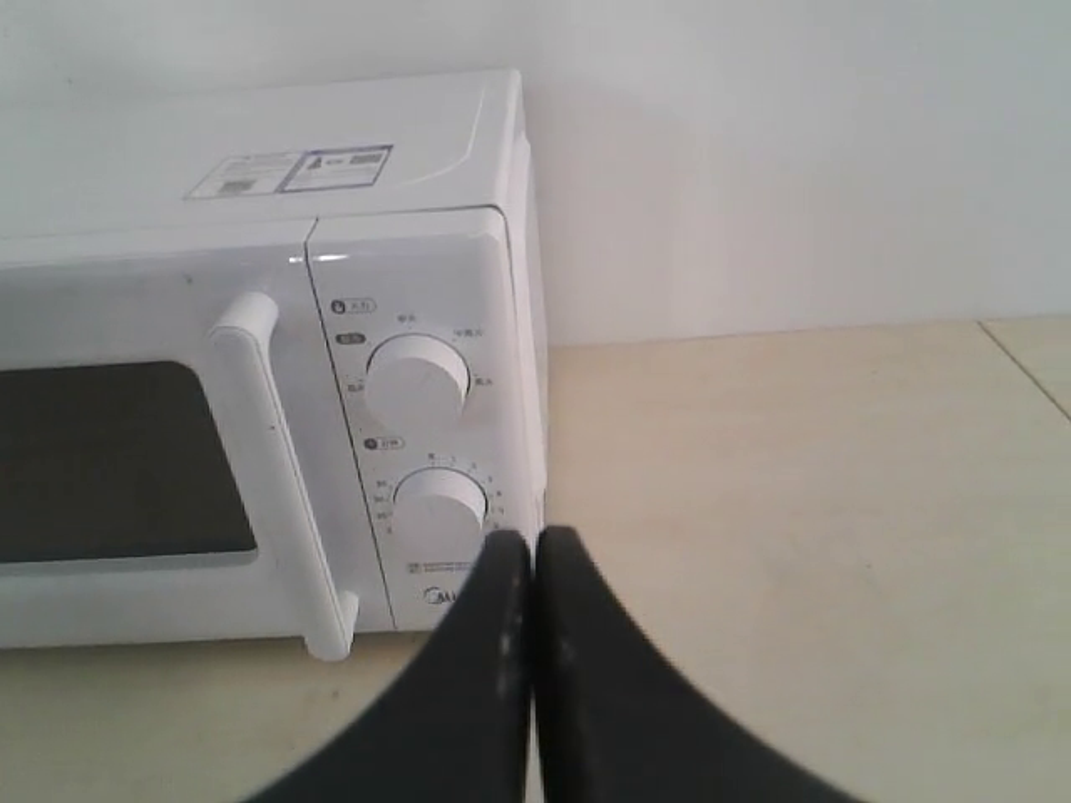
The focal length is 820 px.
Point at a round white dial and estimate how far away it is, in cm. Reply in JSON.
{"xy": [419, 377], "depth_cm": 35.2}
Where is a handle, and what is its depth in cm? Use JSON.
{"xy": [265, 460], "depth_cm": 35.9}
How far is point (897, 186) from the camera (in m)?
0.656
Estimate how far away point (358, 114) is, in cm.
49.9
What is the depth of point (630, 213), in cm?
67.4
